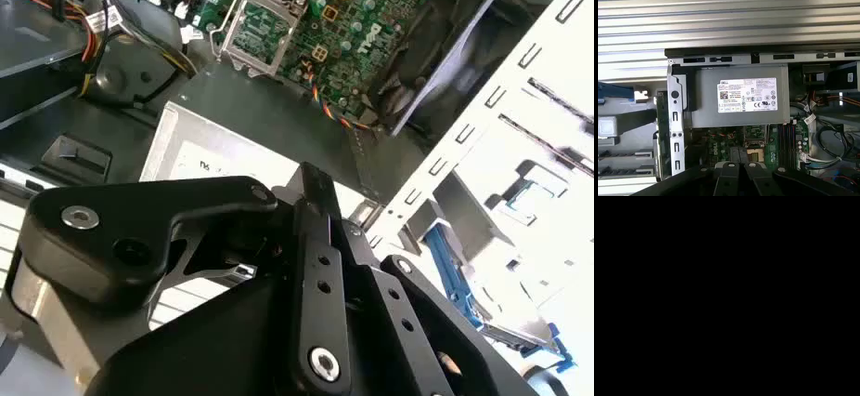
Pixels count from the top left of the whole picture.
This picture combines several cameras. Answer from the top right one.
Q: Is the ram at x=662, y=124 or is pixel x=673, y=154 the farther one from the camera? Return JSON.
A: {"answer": "ram at x=662, y=124"}
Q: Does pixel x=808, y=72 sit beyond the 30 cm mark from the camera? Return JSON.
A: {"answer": false}
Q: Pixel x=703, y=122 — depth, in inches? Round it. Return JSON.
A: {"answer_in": 9}
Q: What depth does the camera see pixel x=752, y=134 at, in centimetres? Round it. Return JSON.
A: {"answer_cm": 37}
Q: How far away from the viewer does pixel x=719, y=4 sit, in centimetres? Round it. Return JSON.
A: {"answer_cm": 38}
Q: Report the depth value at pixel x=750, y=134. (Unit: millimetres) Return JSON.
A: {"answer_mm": 366}
